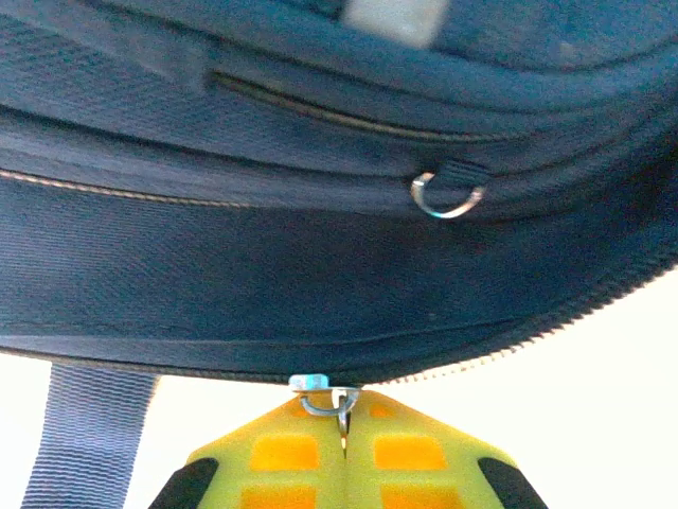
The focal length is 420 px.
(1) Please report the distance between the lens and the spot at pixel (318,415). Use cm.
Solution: 7.8 cm
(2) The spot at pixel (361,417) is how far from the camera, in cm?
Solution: 7.7 cm
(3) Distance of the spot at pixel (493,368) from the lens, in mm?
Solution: 128 mm
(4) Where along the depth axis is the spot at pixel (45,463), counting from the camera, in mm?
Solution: 104 mm
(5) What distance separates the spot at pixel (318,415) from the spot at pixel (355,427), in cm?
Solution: 0.8 cm
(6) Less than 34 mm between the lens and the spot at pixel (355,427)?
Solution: No
